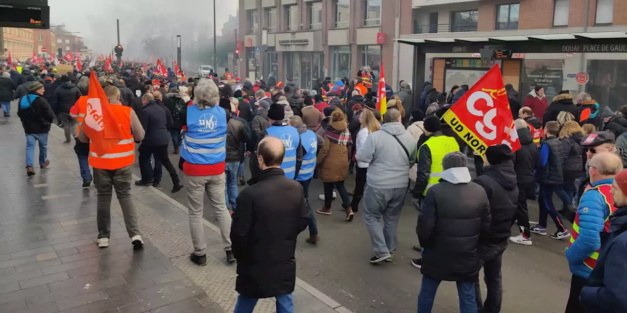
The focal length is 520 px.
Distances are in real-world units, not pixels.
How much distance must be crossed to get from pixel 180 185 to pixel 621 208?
7852mm

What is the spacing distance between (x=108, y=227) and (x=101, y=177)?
0.66 metres

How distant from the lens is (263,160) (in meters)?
3.68

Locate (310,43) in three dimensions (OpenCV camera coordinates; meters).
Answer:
(-0.24, -8.48, 38.66)

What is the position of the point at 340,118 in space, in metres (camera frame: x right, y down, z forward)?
(0.42, -0.59, 7.96)

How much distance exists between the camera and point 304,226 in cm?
376

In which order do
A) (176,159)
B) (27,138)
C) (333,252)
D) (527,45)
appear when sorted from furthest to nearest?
1. (527,45)
2. (176,159)
3. (27,138)
4. (333,252)

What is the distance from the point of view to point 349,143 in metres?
8.15

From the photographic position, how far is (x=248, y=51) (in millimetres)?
48750

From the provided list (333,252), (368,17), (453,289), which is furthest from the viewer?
(368,17)

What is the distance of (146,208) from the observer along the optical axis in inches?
316

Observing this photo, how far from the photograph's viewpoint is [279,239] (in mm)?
3576

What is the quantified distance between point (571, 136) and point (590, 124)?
582 millimetres

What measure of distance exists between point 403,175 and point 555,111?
6.12 metres

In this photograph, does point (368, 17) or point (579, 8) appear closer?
point (579, 8)

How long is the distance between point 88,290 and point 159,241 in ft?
4.88

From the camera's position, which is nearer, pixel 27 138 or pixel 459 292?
pixel 459 292

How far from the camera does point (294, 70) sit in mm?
42000

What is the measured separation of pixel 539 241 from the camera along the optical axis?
7.25 metres

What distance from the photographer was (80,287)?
5094 mm

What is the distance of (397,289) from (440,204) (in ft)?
5.78

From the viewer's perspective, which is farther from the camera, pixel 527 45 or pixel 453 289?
pixel 527 45

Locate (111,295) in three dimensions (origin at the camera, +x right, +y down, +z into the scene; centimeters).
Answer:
(-193, 133, 494)
